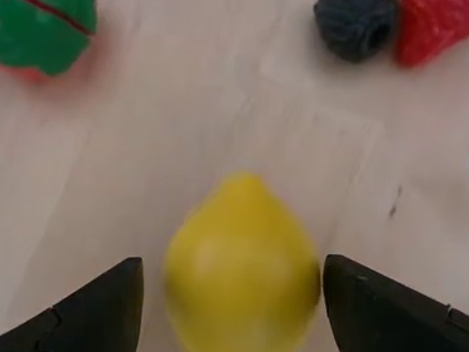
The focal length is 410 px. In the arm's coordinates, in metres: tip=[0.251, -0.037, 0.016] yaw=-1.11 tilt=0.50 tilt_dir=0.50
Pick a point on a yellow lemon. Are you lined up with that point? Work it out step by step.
Yellow lemon: at (243, 283)
Spot straight below the gripper: (225, 275)
Offset right in the image ≈ 0.004 m
Offset up in the image ≈ -0.002 m
Image right, in the arm's axes = (cos(yaw), sin(yaw)) = (cos(-1.11), sin(-1.11)) = (0.445, -0.896)
Image up, in the arm's axes = (-sin(yaw), cos(yaw)) = (0.896, 0.445)
Move = offset right × image right + offset up × image up = 0.004 × (0.445, -0.896) + (-0.002) × (0.896, 0.445) = (0.000, -0.004) m
New position = tip + move = (0.251, -0.037) + (0.000, -0.004) = (0.251, -0.041) m
Distance to move = √(0.000² + (-0.004)²) = 0.004 m
Lined up (within 0.02 m)? 0.004 < 0.02, so yes
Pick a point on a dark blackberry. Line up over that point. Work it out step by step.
Dark blackberry: at (358, 21)
Spot straight below the gripper: (225, 275)
Offset right in the image ≈ 0.044 m
Offset up in the image ≈ 0.079 m
Image right, in the arm's axes = (cos(yaw), sin(yaw)) = (cos(-1.11), sin(-1.11)) = (0.445, -0.896)
Image up, in the arm's axes = (-sin(yaw), cos(yaw)) = (0.896, 0.445)
Move = offset right × image right + offset up × image up = 0.044 × (0.445, -0.896) + 0.079 × (0.896, 0.445) = (0.090, -0.004) m
New position = tip + move = (0.251, -0.037) + (0.090, -0.004) = (0.341, -0.041) m
Distance to move = √(0.090² + (-0.004)²) = 0.090 m
Lined up to begin with (within 0.02 m)? 0.090 ≥ 0.02, so no
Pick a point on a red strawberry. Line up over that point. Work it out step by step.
Red strawberry: at (449, 14)
Spot straight below the gripper: (225, 275)
Offset right in the image ≈ 0.069 m
Offset up in the image ≈ 0.078 m
Image right, in the arm's axes = (cos(yaw), sin(yaw)) = (cos(-1.11), sin(-1.11)) = (0.445, -0.896)
Image up, in the arm's axes = (-sin(yaw), cos(yaw)) = (0.896, 0.445)
Move = offset right × image right + offset up × image up = 0.069 × (0.445, -0.896) + 0.078 × (0.896, 0.445) = (0.101, -0.027) m
New position = tip + move = (0.251, -0.037) + (0.101, -0.027) = (0.352, -0.064) m
Distance to move = √(0.101² + (-0.027)²) = 0.105 m
Lined up to begin with (within 0.02 m)? 0.105 ≥ 0.02, so no
